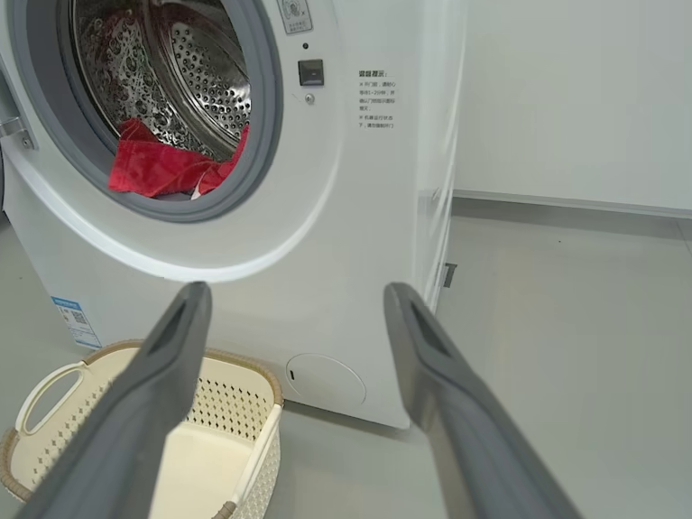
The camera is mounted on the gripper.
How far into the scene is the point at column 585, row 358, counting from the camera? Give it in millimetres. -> 752 mm
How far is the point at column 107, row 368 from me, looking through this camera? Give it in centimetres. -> 56.5 cm
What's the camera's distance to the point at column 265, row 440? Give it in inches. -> 16.9 in
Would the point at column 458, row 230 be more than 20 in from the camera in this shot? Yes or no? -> yes
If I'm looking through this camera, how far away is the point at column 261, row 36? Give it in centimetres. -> 39.4 cm
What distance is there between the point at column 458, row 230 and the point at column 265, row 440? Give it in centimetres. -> 78.9 cm
